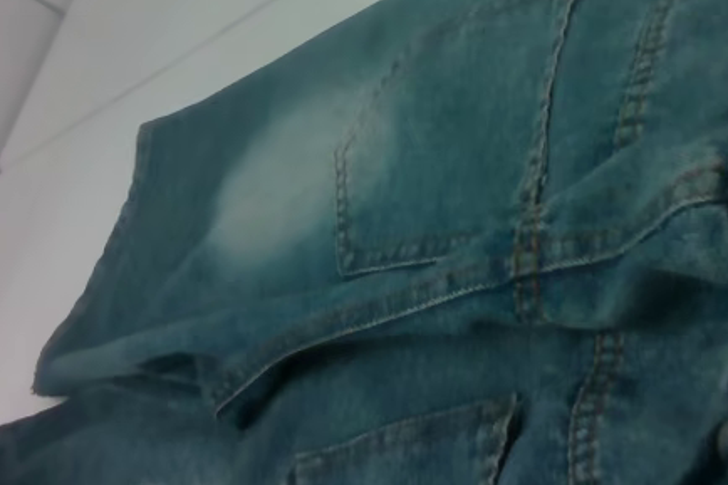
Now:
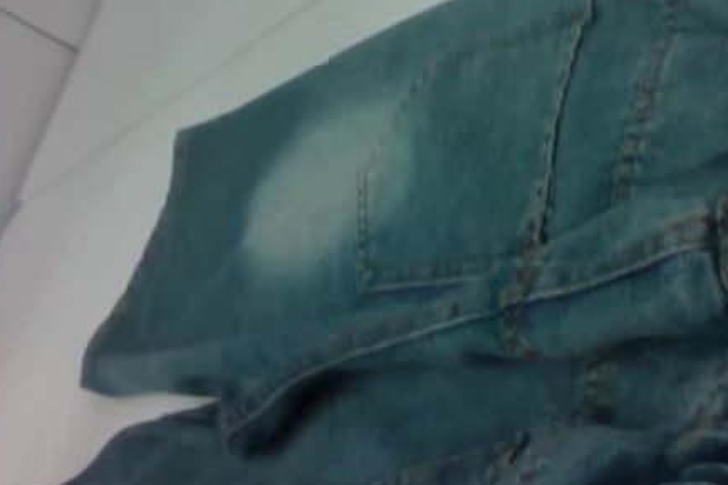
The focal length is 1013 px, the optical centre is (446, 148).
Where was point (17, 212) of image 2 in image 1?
out of view
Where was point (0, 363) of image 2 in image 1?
out of view
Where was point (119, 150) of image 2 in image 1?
[102, 125]
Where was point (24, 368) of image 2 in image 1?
out of view
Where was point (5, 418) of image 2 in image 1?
out of view
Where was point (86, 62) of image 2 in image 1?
[71, 27]
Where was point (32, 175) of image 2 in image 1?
[11, 143]
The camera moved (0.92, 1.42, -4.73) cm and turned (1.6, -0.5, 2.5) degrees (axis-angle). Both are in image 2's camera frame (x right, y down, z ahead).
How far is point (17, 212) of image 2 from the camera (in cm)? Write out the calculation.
Same point in image 1: out of view, so can't triangulate
Depth ≈ 99.0 cm
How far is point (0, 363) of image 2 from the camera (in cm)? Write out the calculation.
Same point in image 1: out of view, so can't triangulate
Depth ≈ 80.5 cm
